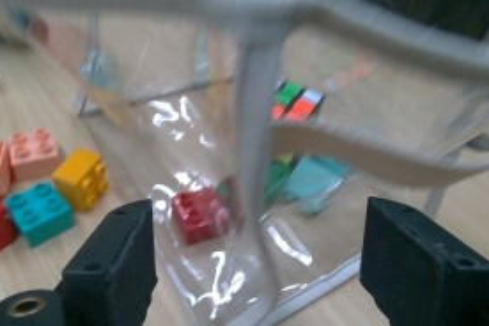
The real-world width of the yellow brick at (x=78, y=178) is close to 35mm.
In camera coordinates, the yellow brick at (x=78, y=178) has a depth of 254mm.
